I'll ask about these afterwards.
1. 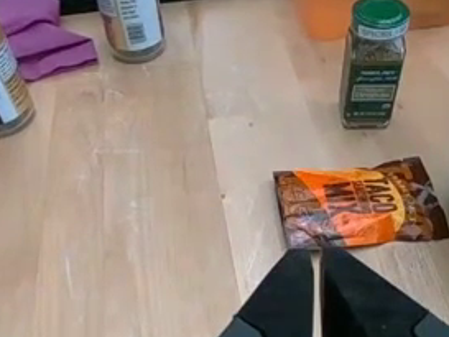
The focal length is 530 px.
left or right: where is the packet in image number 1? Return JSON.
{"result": "right"}

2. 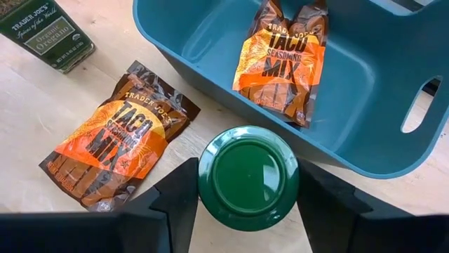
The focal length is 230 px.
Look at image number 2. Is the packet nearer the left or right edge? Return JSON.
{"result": "left"}

